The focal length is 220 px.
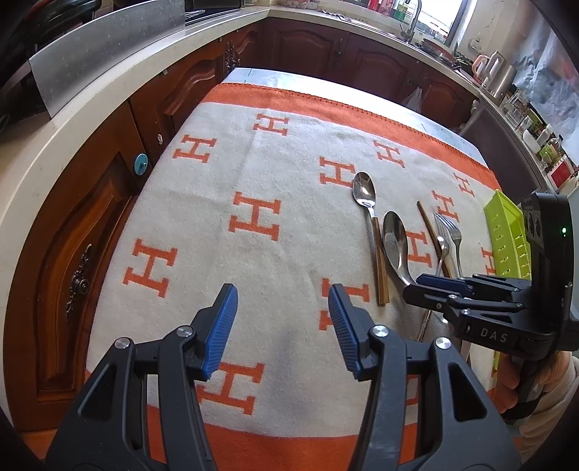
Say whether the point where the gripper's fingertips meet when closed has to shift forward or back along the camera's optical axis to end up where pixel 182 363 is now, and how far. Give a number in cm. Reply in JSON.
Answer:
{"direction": "back", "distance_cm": 7.3}

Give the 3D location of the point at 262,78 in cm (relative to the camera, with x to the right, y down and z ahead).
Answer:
(-4.1, -29.0, 36.2)

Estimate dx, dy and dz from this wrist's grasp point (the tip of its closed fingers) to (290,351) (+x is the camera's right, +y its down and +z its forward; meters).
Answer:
(0.006, 0.060, 0.021)

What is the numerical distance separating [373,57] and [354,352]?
106.7 centimetres

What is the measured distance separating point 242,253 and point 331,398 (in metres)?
0.143

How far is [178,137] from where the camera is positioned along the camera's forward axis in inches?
9.66

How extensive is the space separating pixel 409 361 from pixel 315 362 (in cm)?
10.9

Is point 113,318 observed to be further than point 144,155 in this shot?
No

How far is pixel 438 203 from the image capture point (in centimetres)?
25.6

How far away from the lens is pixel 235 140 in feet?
0.828

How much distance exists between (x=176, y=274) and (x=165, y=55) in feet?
1.029

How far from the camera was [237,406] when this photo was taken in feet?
0.404

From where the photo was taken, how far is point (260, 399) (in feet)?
0.423

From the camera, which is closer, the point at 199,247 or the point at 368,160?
the point at 199,247

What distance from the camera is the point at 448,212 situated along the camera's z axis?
0.253 metres

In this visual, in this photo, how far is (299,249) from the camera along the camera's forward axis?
19.5 cm

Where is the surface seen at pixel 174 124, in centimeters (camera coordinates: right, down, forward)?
(-21.6, -20.4, 36.9)

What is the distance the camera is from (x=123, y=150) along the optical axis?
0.808 feet

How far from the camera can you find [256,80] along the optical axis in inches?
13.90

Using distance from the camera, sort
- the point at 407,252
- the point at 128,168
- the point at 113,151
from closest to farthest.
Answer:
1. the point at 407,252
2. the point at 113,151
3. the point at 128,168

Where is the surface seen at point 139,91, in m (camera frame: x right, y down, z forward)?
(-0.209, -0.197, 0.227)

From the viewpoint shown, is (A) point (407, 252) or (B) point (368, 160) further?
(B) point (368, 160)

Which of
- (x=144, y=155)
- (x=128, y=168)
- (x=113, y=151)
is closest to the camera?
(x=113, y=151)

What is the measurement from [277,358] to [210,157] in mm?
213

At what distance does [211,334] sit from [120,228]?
0.305 meters

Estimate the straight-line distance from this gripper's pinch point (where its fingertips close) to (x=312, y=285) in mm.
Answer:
57

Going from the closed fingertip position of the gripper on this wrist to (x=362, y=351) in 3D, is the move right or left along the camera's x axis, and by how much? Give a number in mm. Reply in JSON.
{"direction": "right", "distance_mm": 28}
